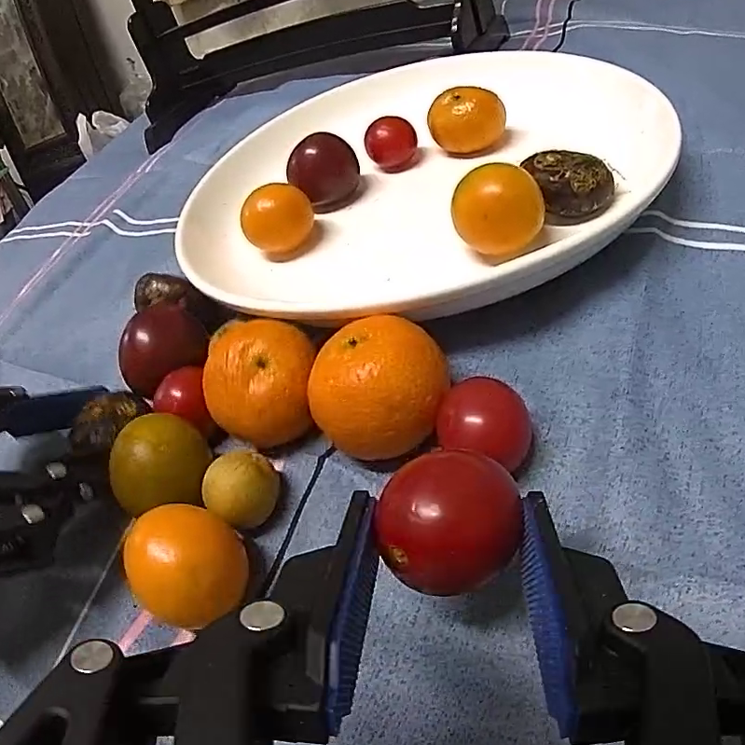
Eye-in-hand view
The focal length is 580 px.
In pixel coordinates with the origin at the top-left and y increasing downward, which has the smaller y value: the orange at pixel (380, 379) or the red tomato at pixel (448, 517)? the orange
Assuming they are the same real size, which would fill more of this camera's frame, the red tomato at pixel (448, 517) or the orange at pixel (380, 379)? the red tomato
If the orange at pixel (380, 379) were picked up and set down right beside the red tomato at pixel (448, 517), would it have moved mostly away from the camera or toward the camera? toward the camera
